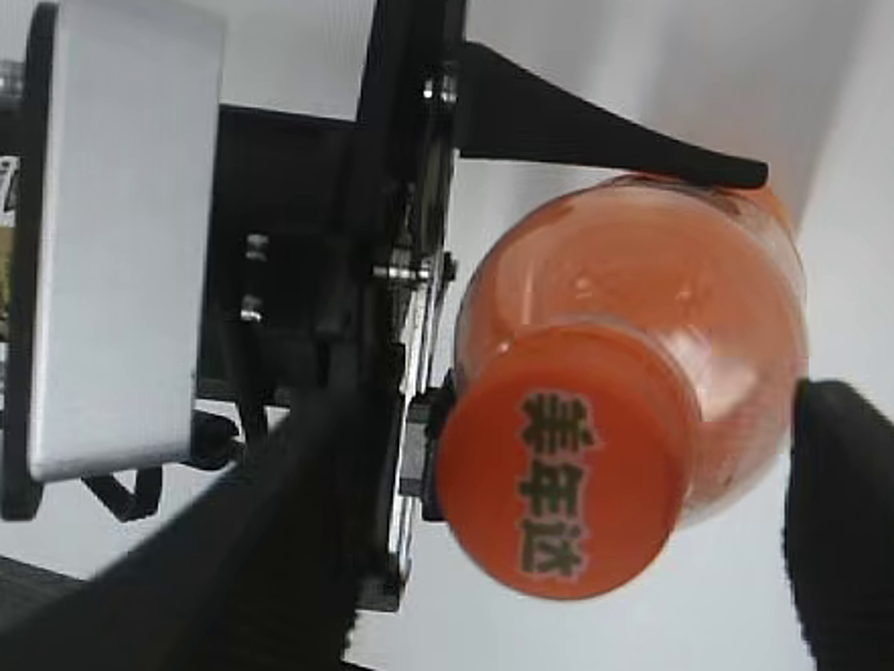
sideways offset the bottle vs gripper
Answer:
Right: 7 mm
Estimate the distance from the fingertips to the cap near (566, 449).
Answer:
8 mm
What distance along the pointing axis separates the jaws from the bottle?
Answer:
11 mm
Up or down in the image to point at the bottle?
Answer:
Up
